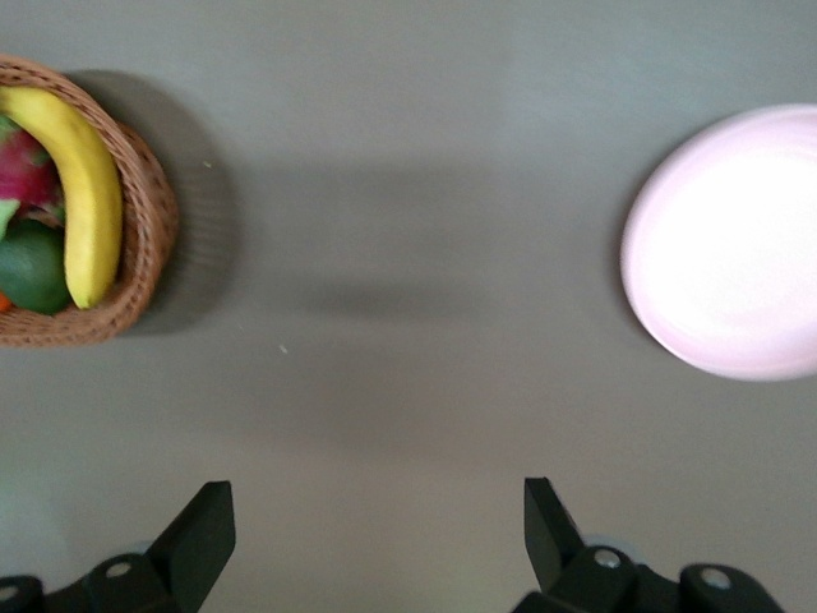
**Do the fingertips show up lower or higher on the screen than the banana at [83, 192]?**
lower

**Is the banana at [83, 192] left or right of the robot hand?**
left

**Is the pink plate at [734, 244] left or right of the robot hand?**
right

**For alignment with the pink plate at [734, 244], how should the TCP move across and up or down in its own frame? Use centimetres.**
25.6 cm right; 8.4 cm up

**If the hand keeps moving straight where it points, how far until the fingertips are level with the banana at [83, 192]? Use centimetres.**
approx. 26.3 cm

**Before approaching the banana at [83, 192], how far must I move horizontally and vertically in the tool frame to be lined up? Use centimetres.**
26.0 cm left; 12.8 cm up

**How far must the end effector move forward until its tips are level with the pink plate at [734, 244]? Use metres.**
approx. 0.213 m

